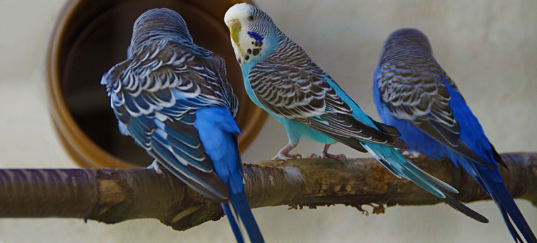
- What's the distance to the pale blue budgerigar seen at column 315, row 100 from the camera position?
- 40.0 cm
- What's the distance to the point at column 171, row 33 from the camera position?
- 39.2 cm
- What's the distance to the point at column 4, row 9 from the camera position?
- 38.9 cm
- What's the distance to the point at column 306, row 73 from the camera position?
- 41.1 cm
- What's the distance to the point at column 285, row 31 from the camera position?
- 42.9 cm
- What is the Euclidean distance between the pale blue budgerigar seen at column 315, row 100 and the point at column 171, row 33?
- 8.3 cm
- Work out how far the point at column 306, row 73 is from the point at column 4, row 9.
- 16.2 cm
